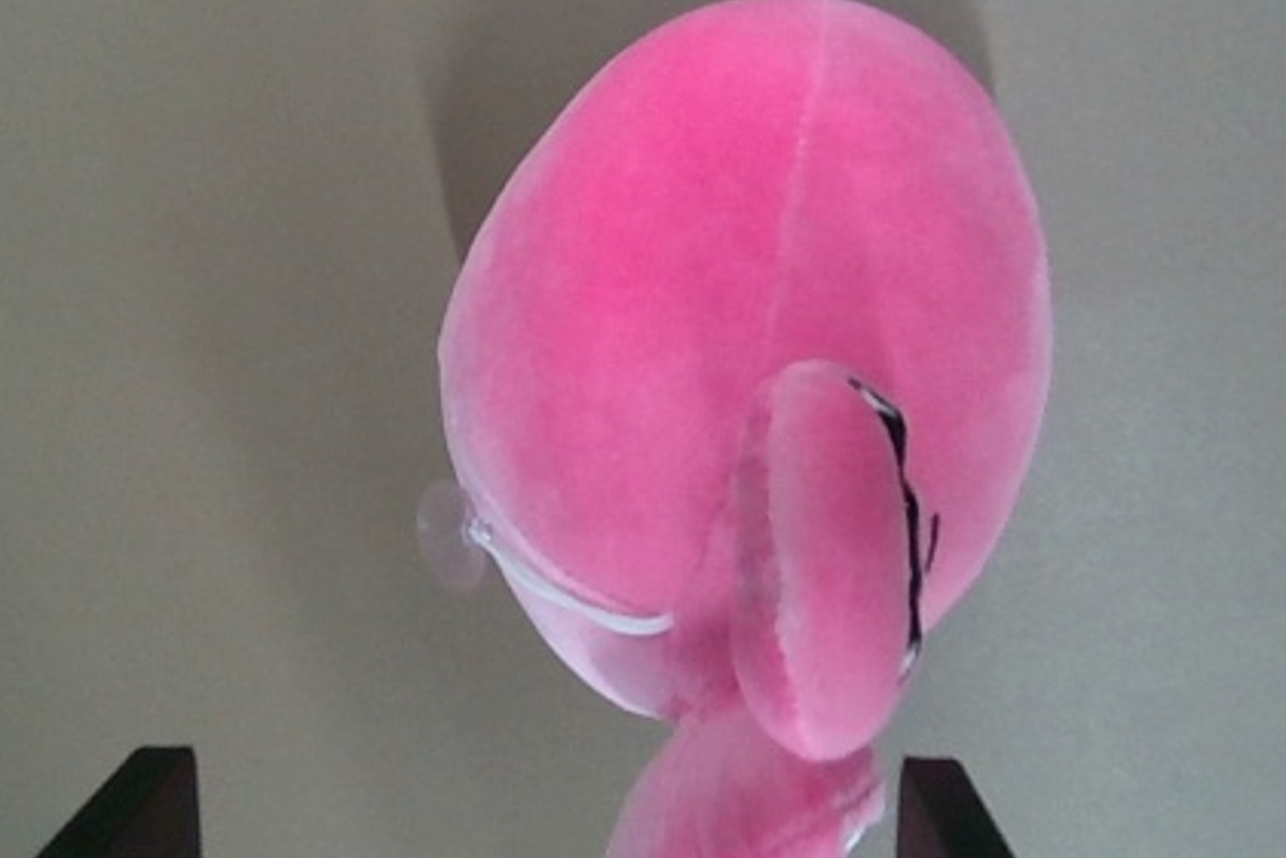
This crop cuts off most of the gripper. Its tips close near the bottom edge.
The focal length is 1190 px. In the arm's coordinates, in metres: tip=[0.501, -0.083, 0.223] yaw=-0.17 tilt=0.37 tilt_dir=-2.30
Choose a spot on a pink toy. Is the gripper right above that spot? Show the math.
Pink toy: at (748, 335)
Where the gripper would land: (648, 550)
Gap right in the image: about 0.017 m
Gap up in the image: about 0.042 m
Image right, in the arm's axes = (cos(yaw), sin(yaw)) = (cos(-0.17), sin(-0.17)) = (0.986, -0.169)
Image up, in the arm's axes = (-sin(yaw), cos(yaw)) = (0.169, 0.986)
Move = gap right * image right + gap up * image up = 0.017 * (0.986, -0.169) + 0.042 * (0.169, 0.986) = (0.024, 0.039) m
Goal = tip + move = (0.501, -0.083) + (0.024, 0.039) = (0.525, -0.044) m
Length of the move = sqrt(0.024^2 + 0.039^2) = 0.046 m
Lined up (within 0.02 m)? 0.046 >= 0.02, so no
